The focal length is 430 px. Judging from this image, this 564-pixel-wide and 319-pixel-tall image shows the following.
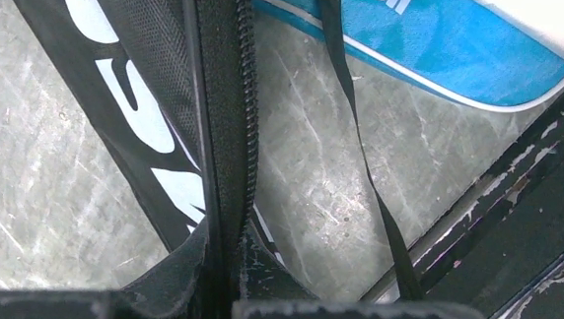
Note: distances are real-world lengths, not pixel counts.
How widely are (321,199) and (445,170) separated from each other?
0.07m

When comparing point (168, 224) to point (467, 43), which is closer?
point (467, 43)

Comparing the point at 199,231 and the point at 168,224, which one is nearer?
the point at 199,231

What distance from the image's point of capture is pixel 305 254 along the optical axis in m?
0.26

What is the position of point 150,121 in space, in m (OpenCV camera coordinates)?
(-0.074, -0.021, 0.233)

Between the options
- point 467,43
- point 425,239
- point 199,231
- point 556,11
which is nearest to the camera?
point 199,231

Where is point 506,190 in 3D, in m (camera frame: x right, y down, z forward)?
(0.124, 0.017, 0.245)

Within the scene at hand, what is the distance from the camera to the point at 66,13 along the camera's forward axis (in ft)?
0.72

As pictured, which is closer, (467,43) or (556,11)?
(556,11)

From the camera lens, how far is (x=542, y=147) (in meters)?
0.24

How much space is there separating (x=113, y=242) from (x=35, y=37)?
129 millimetres

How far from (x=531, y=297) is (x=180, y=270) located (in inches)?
9.49

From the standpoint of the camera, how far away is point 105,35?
8.71 inches

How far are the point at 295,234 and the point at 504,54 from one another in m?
0.14

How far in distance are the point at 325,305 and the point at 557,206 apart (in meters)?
0.26

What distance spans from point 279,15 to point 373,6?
45 millimetres

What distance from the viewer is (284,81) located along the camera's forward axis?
0.764ft

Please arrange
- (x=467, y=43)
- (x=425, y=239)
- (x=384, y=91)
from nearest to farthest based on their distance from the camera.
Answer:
(x=467, y=43), (x=384, y=91), (x=425, y=239)

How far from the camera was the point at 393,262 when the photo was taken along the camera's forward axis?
25.7 cm

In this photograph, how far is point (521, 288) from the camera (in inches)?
10.11

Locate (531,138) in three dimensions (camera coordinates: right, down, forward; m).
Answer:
(0.133, -0.011, 0.238)

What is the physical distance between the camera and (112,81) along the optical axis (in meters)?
0.23

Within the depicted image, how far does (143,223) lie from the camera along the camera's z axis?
255 millimetres
